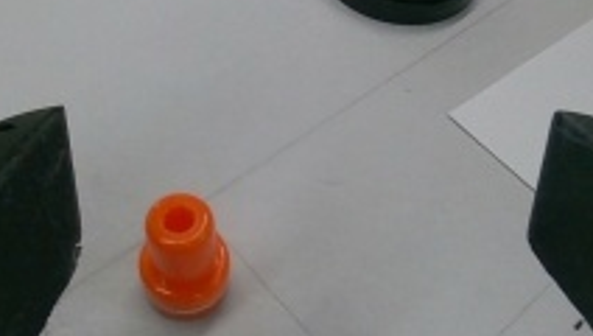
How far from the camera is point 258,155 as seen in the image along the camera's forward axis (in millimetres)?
209

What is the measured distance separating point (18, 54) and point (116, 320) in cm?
11.6

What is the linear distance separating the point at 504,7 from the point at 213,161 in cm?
14.7

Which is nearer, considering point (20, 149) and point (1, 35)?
point (20, 149)

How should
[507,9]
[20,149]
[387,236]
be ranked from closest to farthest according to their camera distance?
[20,149], [387,236], [507,9]

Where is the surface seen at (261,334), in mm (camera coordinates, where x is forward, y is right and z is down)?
(172, -10, 48)

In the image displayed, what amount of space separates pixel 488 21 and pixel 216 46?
0.375ft

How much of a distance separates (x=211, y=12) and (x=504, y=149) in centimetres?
12.6

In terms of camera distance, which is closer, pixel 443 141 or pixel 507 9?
pixel 443 141

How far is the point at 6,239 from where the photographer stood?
0.257 feet

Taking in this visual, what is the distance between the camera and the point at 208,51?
23.6 centimetres

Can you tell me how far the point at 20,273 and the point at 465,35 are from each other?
0.21 metres

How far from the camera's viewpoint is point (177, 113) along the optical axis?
0.711ft

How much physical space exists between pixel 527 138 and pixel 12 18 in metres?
0.20

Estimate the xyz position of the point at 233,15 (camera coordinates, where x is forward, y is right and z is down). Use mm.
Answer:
(249, -26, -62)

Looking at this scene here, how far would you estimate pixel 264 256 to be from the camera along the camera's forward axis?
0.614 ft

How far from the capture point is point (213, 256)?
163 mm

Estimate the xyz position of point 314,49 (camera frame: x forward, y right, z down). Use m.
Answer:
(0.242, 0.007, -0.046)

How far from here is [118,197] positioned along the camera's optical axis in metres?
0.19

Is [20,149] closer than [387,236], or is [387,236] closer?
[20,149]

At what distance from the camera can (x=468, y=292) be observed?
0.19m

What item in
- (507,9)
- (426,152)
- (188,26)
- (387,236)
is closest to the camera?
(387,236)

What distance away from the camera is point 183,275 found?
0.16 m
